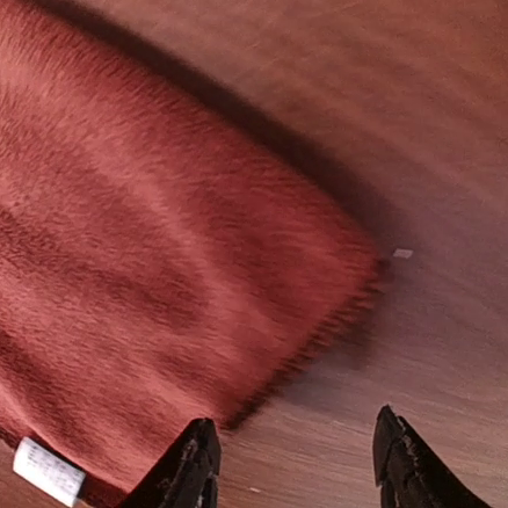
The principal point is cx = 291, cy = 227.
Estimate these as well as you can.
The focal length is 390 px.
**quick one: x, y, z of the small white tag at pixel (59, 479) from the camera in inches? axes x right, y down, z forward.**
-3.5, 3.9, 4.4

